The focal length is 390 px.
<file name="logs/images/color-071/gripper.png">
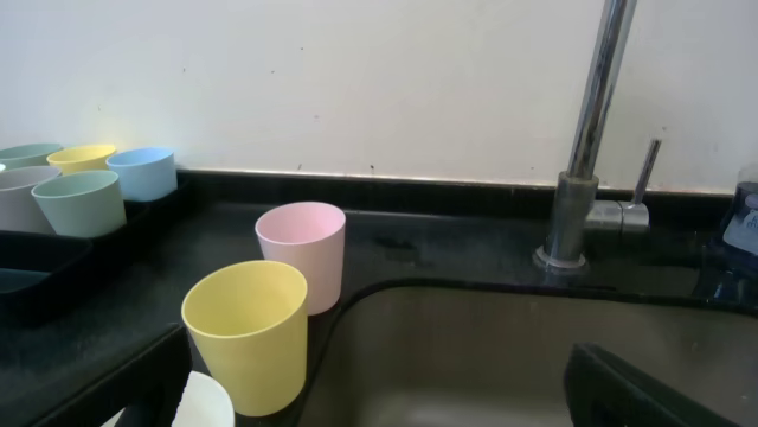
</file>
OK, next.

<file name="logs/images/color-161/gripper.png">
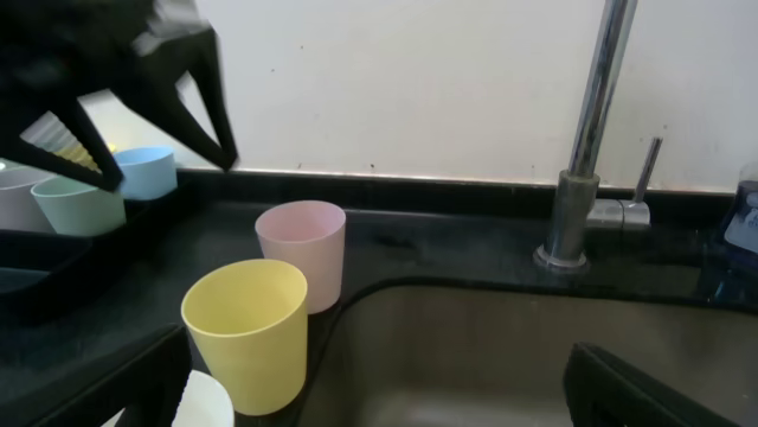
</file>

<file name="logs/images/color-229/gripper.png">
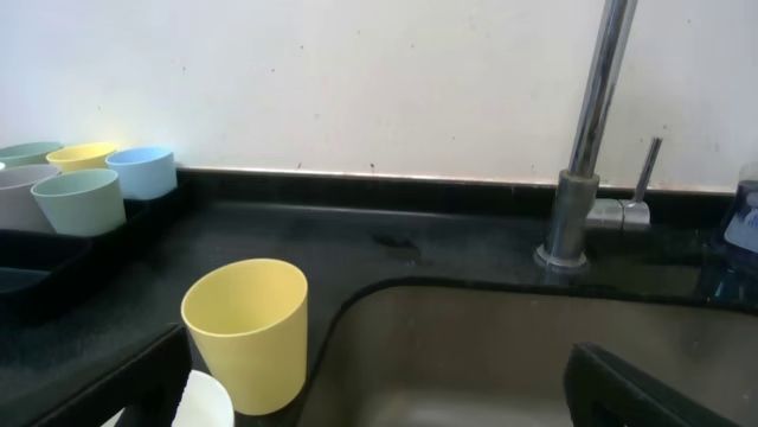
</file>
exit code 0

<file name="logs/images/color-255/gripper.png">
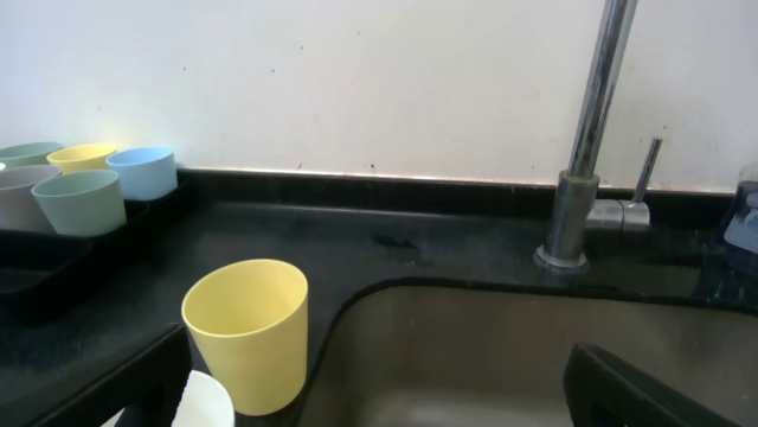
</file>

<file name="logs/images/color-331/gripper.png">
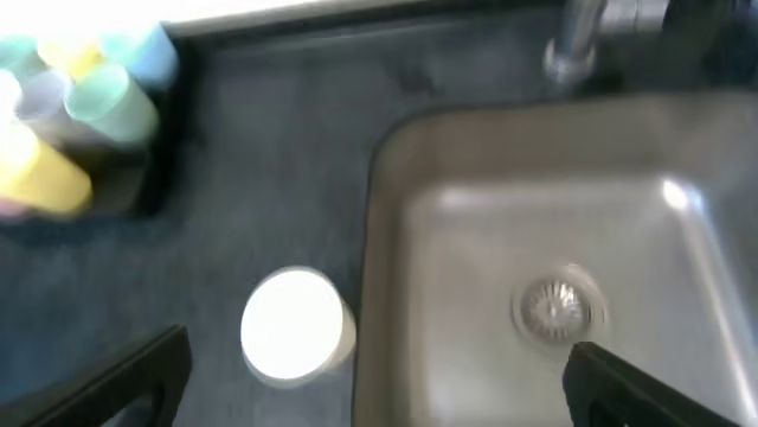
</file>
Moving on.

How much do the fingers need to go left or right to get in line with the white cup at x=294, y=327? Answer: 6.2 cm left
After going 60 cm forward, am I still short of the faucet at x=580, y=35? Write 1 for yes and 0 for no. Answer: 0
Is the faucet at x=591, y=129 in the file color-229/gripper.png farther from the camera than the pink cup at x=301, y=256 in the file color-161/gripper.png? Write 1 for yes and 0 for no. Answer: 1
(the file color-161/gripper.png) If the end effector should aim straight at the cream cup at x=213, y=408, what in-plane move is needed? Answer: 7.3 cm left, 7.7 cm down
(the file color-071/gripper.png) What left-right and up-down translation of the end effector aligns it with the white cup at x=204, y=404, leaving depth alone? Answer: 7.8 cm left, 7.8 cm down
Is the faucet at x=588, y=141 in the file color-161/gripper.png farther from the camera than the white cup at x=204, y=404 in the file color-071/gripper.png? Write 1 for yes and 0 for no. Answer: 1
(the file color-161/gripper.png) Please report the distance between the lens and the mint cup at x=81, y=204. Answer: Approximately 39.4 cm
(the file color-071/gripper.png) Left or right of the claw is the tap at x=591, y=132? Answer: Right
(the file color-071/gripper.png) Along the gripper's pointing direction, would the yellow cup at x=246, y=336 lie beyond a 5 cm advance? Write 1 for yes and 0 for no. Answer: 1
